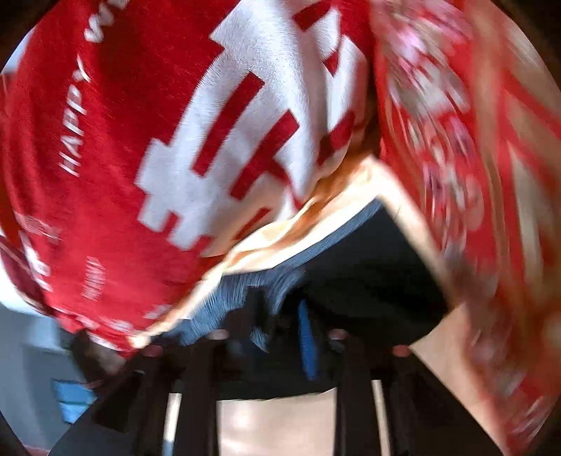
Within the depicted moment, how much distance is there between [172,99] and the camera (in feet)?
0.396

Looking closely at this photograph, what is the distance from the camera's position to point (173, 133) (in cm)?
14.0

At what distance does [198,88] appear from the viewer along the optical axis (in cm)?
11.8

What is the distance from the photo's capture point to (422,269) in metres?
0.159

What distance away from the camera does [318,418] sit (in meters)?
0.185

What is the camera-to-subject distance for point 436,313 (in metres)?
0.148

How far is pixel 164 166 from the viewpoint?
0.159m

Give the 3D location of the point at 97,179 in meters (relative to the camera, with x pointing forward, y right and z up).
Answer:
(0.158, -0.187, 0.059)

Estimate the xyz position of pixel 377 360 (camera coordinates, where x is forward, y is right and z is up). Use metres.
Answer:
(0.064, 0.035, -0.045)

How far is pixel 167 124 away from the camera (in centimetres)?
13.4

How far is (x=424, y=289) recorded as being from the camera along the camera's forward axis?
0.156m
